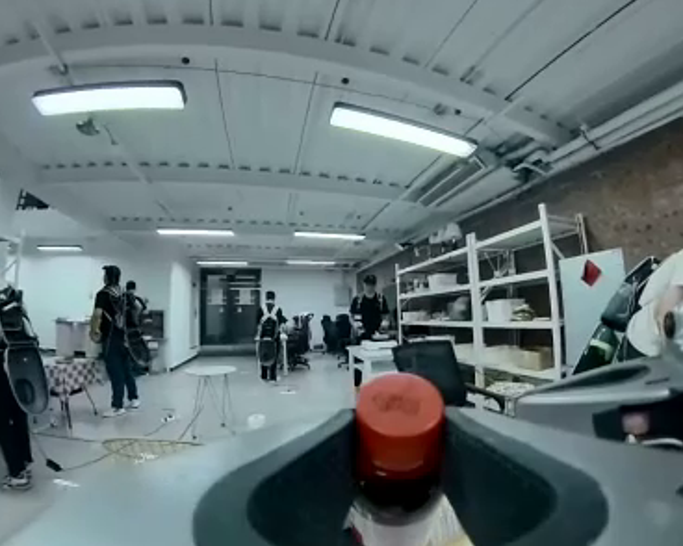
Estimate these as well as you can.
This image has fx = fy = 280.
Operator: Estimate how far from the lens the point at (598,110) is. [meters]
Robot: 1.757 m
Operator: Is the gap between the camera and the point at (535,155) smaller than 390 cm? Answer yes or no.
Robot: Yes
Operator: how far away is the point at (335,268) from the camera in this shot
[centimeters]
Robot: 595.4 cm
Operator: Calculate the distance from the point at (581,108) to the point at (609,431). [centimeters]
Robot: 313.2 cm
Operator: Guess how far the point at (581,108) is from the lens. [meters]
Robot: 1.802 m
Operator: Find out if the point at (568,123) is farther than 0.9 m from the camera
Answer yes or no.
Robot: Yes
